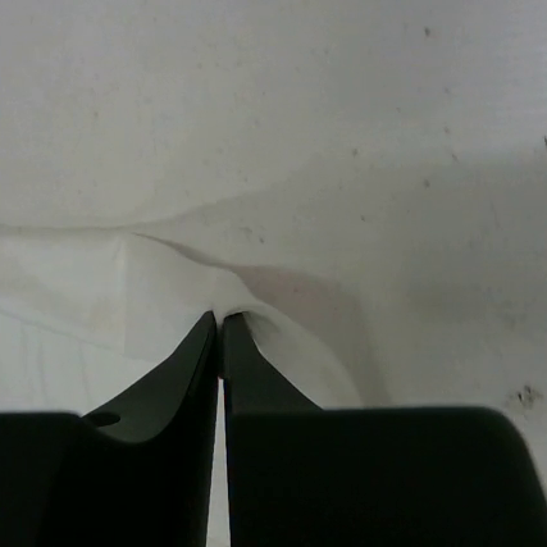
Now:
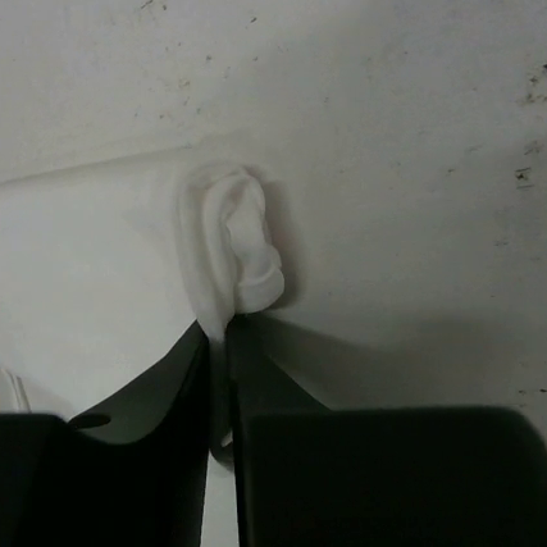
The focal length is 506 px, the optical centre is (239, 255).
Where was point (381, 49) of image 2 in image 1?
[427, 344]
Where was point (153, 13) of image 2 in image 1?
[250, 238]
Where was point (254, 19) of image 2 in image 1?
[340, 286]
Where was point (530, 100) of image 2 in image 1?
[508, 406]
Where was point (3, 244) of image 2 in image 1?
[45, 332]
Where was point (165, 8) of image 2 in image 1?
[264, 241]
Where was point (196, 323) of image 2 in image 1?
on the gripper
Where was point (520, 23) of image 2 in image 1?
[509, 369]
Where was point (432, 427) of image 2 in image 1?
on the gripper
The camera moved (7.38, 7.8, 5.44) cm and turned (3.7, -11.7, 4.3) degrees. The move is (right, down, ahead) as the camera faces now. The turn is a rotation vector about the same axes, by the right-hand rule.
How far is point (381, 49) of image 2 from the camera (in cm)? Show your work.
In image 1: (427, 344)
Lens distortion: small
Without the rotation = (427, 344) rotated by (-3.7, 11.7, -4.3) degrees = (568, 369)
Shift in y = 369 - 49 = 320 px
Pixels from centre = 369 - 255 = 114 px
Depth = (focal length · move down - pixels from centre · move ahead) / shift = (506 · 7.8 - 114 · 5.44) / 320 = (3946.8 - 620.16) / 320 = 3326.64 / 320 = 10.4 cm
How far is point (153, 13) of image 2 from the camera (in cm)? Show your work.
In image 1: (250, 238)
Lens distortion: small
Without the rotation = (250, 238) rotated by (-3.7, 11.7, -4.3) degrees = (355, 266)
Shift in y = 266 - 13 = 253 px
Pixels from centre = 266 - 255 = 11 px
Depth = (focal length · move down - pixels from centre · move ahead) / shift = (506 · 7.8 - 11 · 5.44) / 253 = (3946.8 - 59.84) / 253 = 3886.96 / 253 = 15.4 cm
